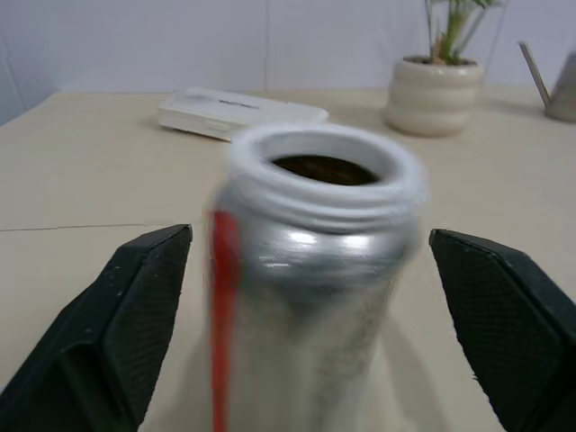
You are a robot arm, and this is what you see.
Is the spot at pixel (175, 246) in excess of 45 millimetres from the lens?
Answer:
Yes.
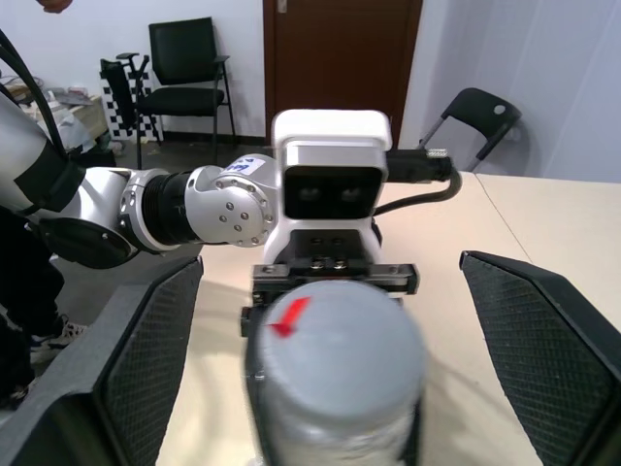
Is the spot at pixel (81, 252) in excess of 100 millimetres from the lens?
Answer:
Yes.
